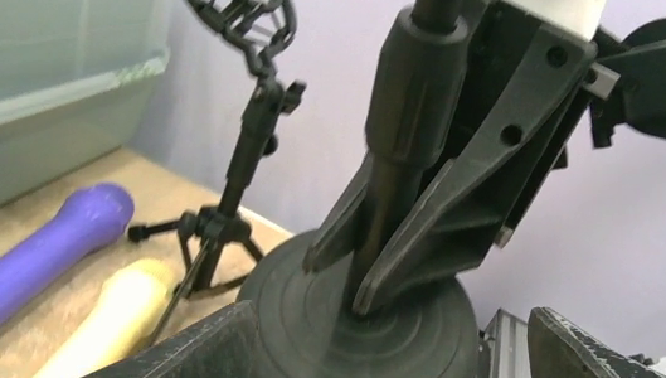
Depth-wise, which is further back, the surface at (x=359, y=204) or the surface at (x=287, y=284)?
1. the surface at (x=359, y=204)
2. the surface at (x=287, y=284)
2
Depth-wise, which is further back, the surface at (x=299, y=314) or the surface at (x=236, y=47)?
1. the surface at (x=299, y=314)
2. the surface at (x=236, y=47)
2
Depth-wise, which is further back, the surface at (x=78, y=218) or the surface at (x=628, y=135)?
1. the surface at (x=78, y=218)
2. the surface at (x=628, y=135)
2
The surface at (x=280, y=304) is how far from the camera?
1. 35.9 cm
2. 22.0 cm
2
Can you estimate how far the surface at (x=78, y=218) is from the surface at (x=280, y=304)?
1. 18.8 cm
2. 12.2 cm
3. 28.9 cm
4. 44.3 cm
3
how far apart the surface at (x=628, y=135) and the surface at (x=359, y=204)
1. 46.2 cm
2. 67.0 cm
1
